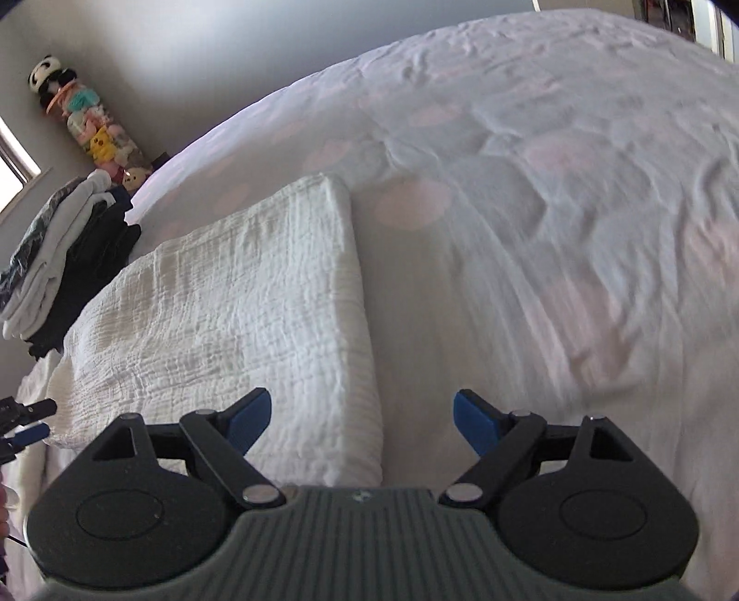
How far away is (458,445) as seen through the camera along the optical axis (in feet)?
0.541

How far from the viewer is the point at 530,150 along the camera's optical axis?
10.75 inches

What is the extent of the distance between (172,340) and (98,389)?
5.10 inches

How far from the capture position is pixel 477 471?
0.065 meters

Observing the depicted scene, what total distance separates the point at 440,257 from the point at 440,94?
12.77 inches

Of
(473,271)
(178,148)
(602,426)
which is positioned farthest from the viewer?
(178,148)

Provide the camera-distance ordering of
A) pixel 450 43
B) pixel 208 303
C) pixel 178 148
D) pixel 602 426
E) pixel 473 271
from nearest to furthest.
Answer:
pixel 602 426, pixel 473 271, pixel 208 303, pixel 450 43, pixel 178 148

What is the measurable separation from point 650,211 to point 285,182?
0.400 meters

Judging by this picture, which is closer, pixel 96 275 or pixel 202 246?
pixel 202 246

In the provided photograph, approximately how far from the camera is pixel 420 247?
0.256m

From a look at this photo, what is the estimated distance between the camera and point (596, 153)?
23.9cm

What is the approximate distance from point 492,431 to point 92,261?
615 mm

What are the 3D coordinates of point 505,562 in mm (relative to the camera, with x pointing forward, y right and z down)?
(38, 21, 37)

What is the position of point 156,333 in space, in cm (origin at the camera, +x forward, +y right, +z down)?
(31.2, -21.4, 2.2)

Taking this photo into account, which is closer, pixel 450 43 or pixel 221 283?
pixel 221 283

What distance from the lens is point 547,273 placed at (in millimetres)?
200

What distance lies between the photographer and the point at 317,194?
31.0 centimetres

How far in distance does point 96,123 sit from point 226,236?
1.863 m

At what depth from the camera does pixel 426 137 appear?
1.159 ft

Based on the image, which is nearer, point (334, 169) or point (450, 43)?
point (334, 169)

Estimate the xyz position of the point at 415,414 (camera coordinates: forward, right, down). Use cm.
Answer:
(18.4, 2.8, 5.7)

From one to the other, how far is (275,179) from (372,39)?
1.448 meters

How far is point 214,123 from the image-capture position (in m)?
1.593
